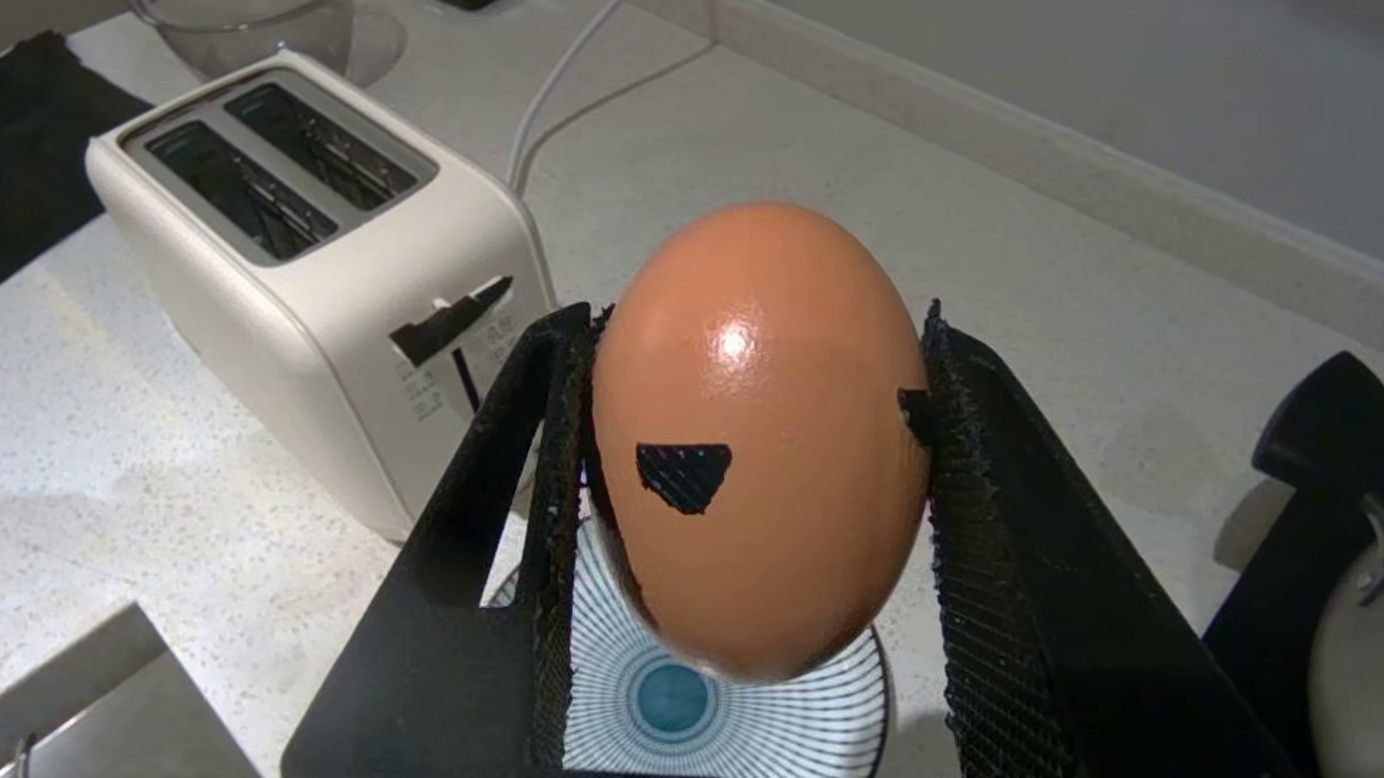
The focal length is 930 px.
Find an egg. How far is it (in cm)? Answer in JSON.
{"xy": [756, 358], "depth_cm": 9.5}
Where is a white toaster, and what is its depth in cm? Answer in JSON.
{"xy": [337, 250], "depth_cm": 37.4}
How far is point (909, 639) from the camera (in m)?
0.431
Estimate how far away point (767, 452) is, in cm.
9.4
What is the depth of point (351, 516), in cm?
48.2
